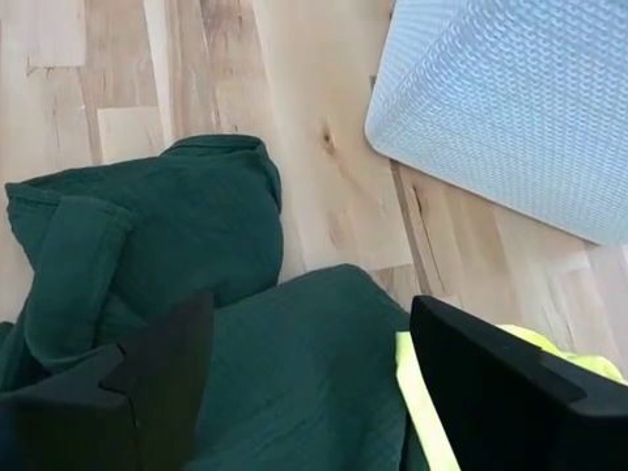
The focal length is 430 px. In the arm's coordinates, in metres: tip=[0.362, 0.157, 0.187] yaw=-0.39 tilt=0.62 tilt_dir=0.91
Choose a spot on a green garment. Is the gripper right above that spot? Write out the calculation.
Green garment: pixel (147, 230)
Spot straight below the gripper: (253, 325)
Offset right in the image ~ -0.063 m
Offset up in the image ~ 0.062 m
Image right, in the arm's axes = (cos(yaw), sin(yaw)) = (cos(-0.39), sin(-0.39)) = (0.925, -0.380)
Image up, in the arm's axes = (-sin(yaw), cos(yaw)) = (0.380, 0.925)
Move = offset right * image right + offset up * image up = -0.063 * (0.925, -0.380) + 0.062 * (0.380, 0.925) = (-0.035, 0.081) m
Goal = tip + move = (0.362, 0.157) + (-0.035, 0.081) = (0.327, 0.238) m
Distance to move = sqrt((-0.035)**2 + 0.081**2) = 0.088 m
Lined up (within 0.02 m)? 0.088 >= 0.02, so no
